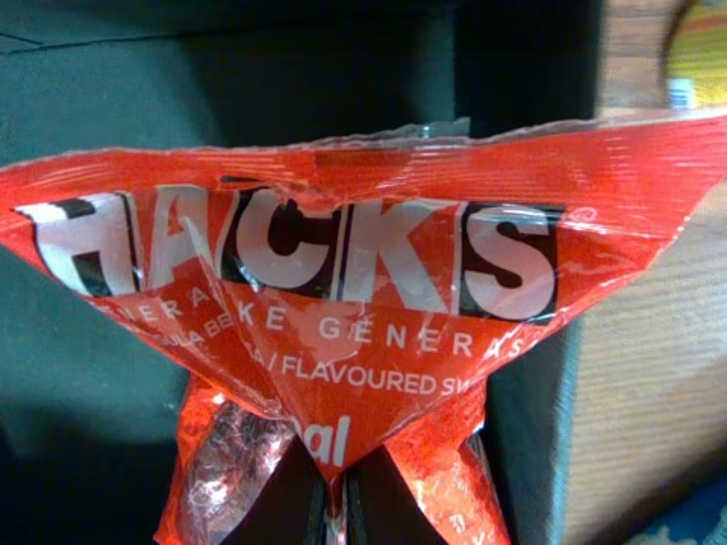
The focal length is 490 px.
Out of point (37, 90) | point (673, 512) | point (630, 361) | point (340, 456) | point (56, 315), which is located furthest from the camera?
point (673, 512)

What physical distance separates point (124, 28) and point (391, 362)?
0.125 m

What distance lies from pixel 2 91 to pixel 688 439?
0.947 ft

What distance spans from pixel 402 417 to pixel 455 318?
1.7 cm

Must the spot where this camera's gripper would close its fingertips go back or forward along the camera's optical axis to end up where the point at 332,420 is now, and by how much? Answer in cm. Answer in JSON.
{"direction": "back", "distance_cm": 2.2}

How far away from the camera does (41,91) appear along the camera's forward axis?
5.42 inches

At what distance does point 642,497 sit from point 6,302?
0.273m

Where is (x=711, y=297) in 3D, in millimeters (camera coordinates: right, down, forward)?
(133, 10, 195)

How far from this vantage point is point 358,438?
0.073 m

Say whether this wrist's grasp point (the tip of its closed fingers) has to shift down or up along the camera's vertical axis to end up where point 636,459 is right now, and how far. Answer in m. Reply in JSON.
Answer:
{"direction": "down", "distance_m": 0.048}

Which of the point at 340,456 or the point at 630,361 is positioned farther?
the point at 630,361

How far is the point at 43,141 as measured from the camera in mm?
142

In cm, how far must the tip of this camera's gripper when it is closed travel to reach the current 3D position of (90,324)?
11.4

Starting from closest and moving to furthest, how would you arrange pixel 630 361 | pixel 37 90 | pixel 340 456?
pixel 340 456 < pixel 37 90 < pixel 630 361

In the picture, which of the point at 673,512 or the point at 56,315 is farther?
the point at 673,512

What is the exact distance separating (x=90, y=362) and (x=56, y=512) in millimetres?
73

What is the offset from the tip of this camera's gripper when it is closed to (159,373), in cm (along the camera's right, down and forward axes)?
(-6.8, 0.3, 8.0)

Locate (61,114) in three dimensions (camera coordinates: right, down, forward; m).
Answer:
(-0.090, -0.047, 0.141)

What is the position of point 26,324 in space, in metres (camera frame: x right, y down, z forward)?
(-0.116, 0.018, 0.162)

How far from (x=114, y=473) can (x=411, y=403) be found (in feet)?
0.544

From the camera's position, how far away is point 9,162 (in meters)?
0.143

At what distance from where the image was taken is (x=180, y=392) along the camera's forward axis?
0.586 ft

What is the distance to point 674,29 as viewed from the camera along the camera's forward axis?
0.513 feet

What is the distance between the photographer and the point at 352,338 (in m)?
0.075

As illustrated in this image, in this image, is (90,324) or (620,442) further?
(620,442)

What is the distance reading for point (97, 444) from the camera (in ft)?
0.597

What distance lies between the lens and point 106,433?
180mm
